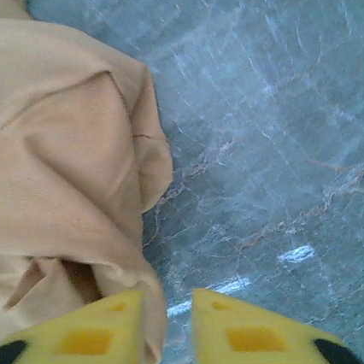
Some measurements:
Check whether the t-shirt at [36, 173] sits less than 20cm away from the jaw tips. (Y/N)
Y

